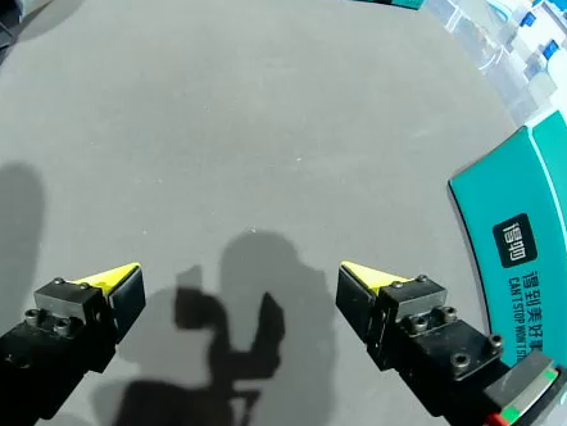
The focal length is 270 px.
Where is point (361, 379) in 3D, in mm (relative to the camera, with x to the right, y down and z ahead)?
(83, 166, 227)

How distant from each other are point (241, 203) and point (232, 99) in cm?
12.3

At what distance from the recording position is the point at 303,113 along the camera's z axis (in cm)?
29.5

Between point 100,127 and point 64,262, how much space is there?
151 mm

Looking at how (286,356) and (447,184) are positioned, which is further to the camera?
(447,184)

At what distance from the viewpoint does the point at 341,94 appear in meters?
0.32

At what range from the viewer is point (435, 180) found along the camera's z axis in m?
0.31

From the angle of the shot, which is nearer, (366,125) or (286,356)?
(286,356)

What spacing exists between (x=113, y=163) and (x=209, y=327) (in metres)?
0.18

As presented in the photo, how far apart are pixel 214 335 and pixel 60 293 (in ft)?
0.57

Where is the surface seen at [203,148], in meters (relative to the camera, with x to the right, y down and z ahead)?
(-0.079, -0.064, 0.256)

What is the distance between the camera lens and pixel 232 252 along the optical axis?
0.24 metres

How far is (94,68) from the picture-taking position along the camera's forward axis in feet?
0.83

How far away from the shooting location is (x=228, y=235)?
23.9 centimetres

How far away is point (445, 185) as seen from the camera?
31.6 cm

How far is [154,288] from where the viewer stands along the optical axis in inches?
8.29

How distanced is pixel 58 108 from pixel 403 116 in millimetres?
453

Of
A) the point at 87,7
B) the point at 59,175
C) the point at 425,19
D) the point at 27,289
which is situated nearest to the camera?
the point at 27,289

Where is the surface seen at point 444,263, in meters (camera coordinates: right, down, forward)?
(0.194, 0.066, 0.282)

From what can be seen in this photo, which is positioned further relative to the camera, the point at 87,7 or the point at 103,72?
the point at 87,7

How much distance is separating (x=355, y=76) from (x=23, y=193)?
446 mm

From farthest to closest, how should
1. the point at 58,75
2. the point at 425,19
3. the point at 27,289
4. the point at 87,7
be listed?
the point at 425,19 → the point at 87,7 → the point at 58,75 → the point at 27,289

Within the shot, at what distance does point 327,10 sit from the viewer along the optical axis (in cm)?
38.0
